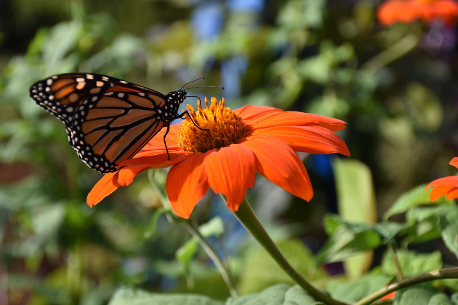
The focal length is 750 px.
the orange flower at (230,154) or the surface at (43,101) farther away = The surface at (43,101)
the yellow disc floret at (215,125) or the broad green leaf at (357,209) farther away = The broad green leaf
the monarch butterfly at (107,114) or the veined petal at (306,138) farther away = The monarch butterfly
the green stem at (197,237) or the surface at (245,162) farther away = The green stem at (197,237)
